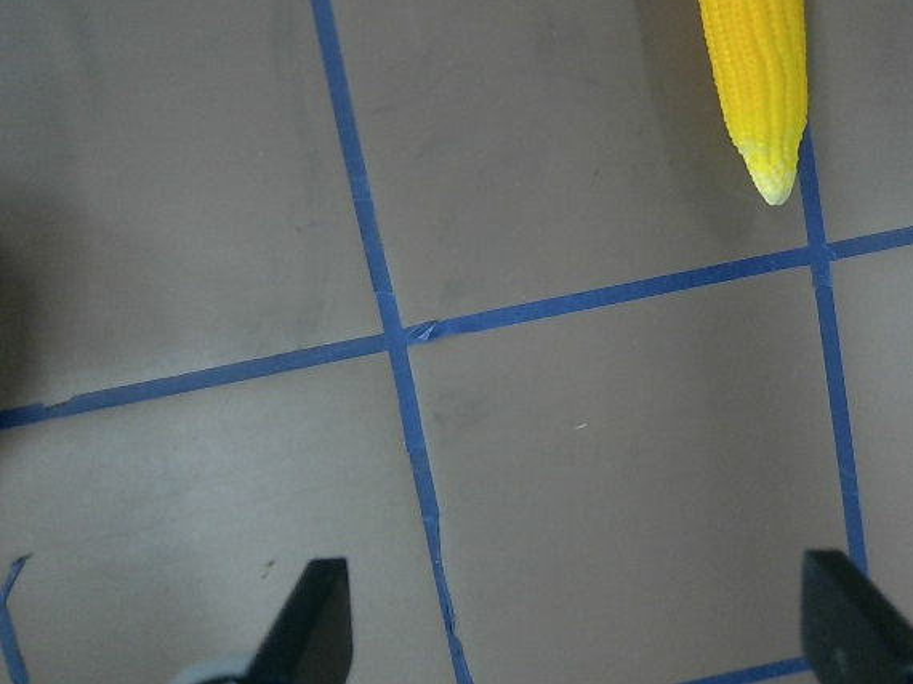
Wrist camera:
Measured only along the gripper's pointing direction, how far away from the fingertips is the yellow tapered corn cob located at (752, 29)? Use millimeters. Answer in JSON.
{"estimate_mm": 212}

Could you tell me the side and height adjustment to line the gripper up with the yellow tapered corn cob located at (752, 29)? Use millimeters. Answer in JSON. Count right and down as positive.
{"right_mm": 98, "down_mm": -167}

